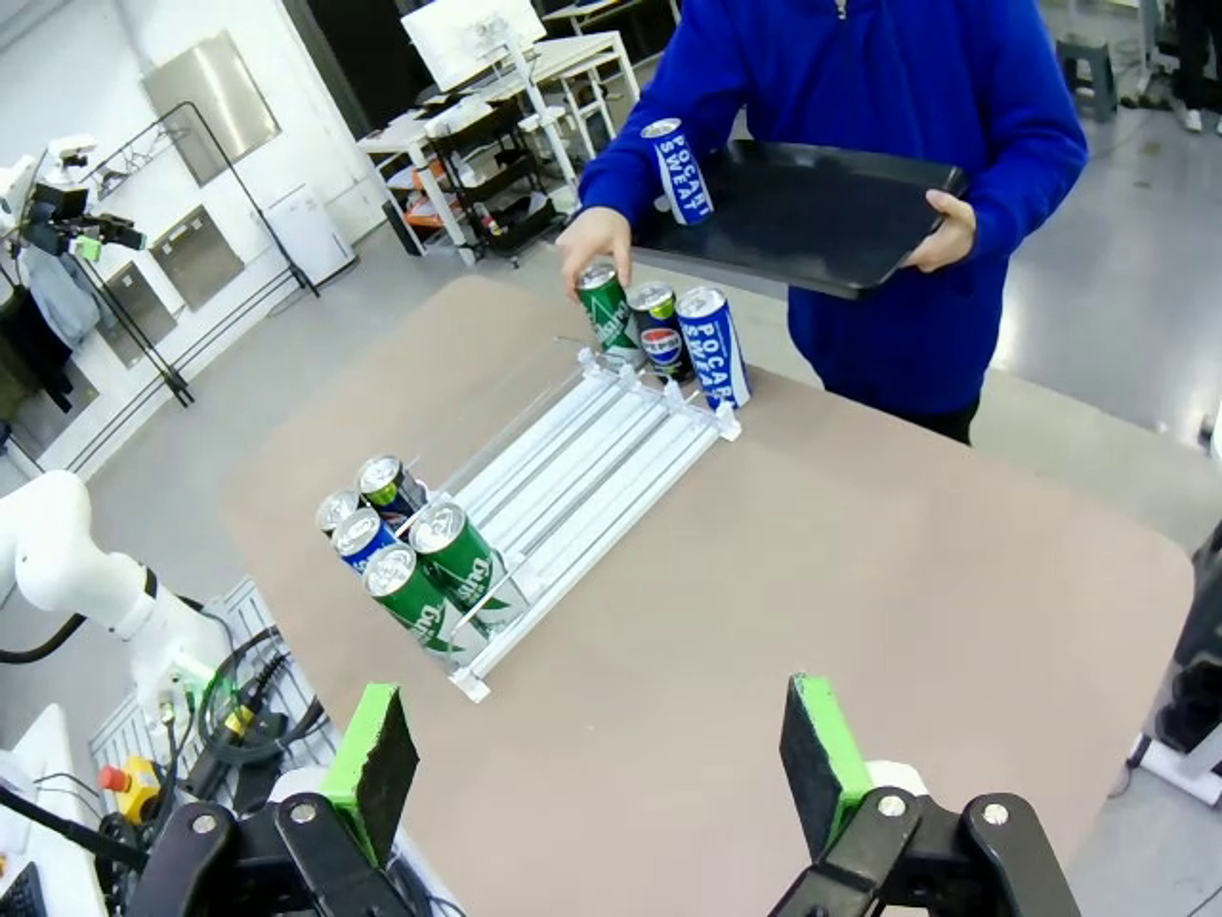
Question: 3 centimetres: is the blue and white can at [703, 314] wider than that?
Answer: yes

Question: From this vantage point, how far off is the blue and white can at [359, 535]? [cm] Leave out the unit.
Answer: 57.9

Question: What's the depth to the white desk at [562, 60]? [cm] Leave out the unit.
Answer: 274.7

